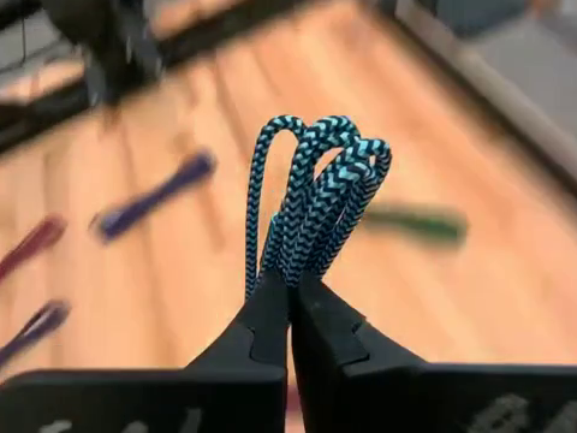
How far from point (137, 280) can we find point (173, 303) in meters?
0.056

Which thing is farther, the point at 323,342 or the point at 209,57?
the point at 209,57

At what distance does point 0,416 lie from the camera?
0.110ft

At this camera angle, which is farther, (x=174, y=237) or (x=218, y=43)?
(x=218, y=43)

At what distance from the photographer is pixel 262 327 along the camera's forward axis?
0.071 meters

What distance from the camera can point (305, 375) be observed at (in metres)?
0.083

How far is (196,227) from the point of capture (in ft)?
1.435

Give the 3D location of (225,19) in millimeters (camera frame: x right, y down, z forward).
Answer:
(-99, -306, 599)

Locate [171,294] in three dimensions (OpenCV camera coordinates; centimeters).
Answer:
(-12.5, 8.2, 40.2)

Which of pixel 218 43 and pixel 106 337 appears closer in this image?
pixel 106 337

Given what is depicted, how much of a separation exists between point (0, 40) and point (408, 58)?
2.611 ft

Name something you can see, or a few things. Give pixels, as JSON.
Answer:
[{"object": "teal cable", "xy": [313, 193]}]

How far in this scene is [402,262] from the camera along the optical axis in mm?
374

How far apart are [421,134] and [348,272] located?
17.9 cm

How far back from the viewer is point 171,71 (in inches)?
23.04

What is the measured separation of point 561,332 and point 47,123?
68.2 centimetres

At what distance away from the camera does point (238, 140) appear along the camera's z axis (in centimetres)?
48.9

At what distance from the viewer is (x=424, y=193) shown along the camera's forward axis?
405 millimetres
